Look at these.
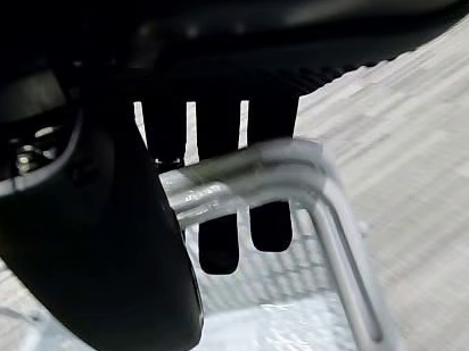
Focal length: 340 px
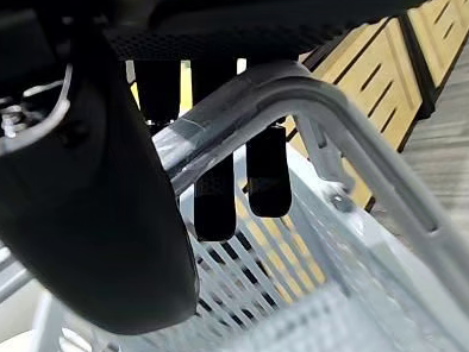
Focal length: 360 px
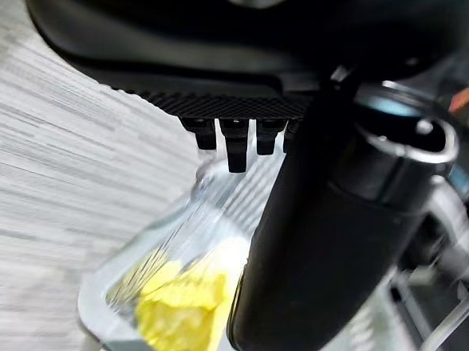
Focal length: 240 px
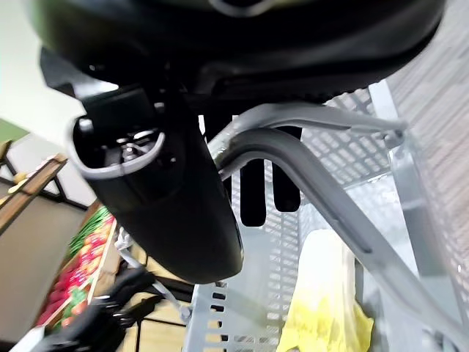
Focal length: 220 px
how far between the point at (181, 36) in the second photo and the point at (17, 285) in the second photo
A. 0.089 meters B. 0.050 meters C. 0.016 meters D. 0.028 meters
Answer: A
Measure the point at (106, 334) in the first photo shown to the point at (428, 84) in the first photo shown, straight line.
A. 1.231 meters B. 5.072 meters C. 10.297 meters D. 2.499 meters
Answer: A
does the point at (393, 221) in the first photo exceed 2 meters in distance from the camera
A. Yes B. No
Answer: B
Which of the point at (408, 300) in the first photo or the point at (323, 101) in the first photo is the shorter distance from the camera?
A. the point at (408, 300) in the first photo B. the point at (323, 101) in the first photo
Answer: A
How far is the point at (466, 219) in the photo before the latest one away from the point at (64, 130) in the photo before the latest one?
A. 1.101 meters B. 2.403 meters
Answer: A
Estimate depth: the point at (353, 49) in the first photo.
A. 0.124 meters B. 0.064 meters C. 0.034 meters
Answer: B
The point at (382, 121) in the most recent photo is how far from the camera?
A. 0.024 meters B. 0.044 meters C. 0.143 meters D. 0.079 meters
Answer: C
